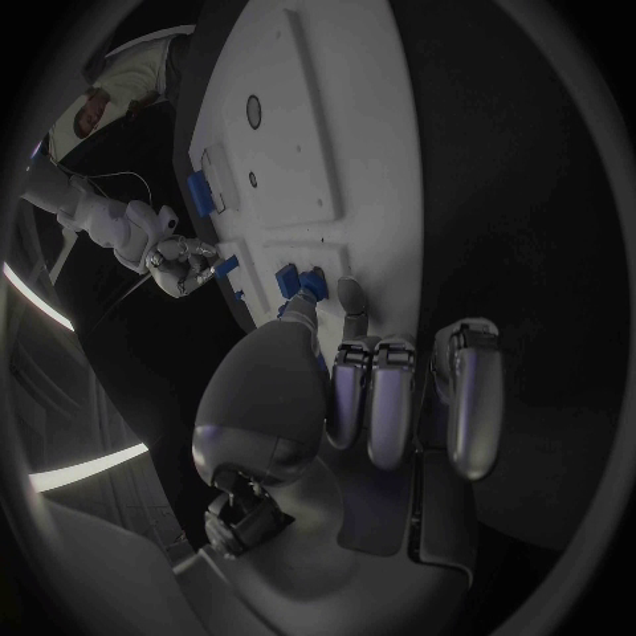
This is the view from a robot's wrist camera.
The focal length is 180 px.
How far is point [380, 239] from where the picture was taken in cm? Roughly is fine. Write numbers in words.
Answer:
ten centimetres
I need to know which of point [338, 190] and point [433, 208] is farther from the camera.
Answer:
point [338, 190]
At what distance from the camera does point [232, 220] appear in cm? Roughly is fine. Write numbers in words.
Answer:
twenty-four centimetres
Which is the more distant of point [220, 228] and point [355, 318]?
Answer:
point [220, 228]
what depth is point [412, 219] at
[cm] Roughly is fine. Write numbers in words.
Answer:
eight centimetres
how far between point [220, 228] and point [433, 208]
[cm] Roughly is fine. Write numbers in words.
Answer:
thirty-four centimetres
How far from point [355, 318] is point [412, 219] in cm? Roughly is fine. Write numbers in words.
Answer:
six centimetres
Between point [380, 239] and point [232, 220], what's the distance in cm? Roughly is fine. Write numbers in words.
Answer:
twenty-three centimetres
